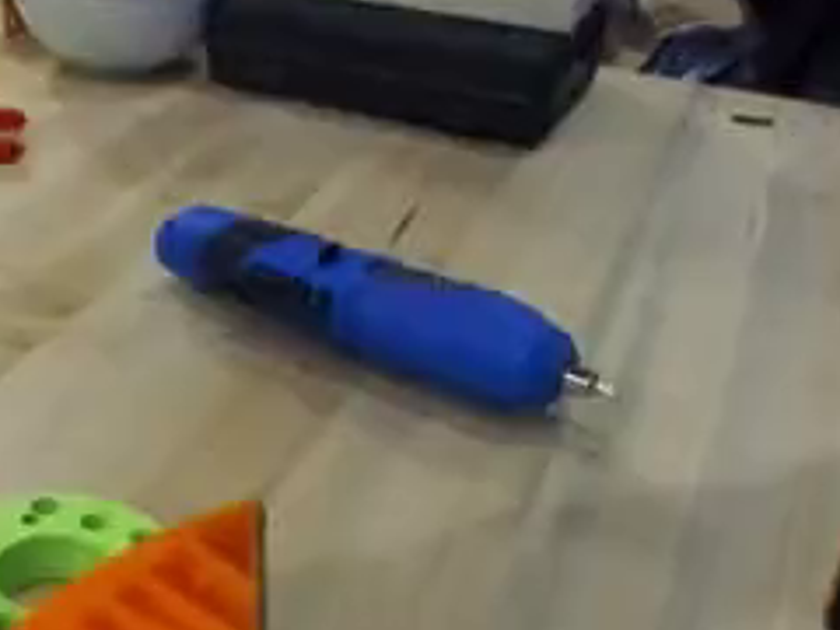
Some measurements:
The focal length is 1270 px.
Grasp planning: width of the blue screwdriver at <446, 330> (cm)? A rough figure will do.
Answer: My estimate is 4 cm.
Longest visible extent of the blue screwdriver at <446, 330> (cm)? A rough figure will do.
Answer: close to 22 cm
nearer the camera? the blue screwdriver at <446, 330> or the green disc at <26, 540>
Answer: Pretty sure it's the green disc.
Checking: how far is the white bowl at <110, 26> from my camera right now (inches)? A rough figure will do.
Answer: Around 32 in.
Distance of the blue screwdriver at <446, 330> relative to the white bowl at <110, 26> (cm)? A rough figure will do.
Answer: It's about 41 cm.
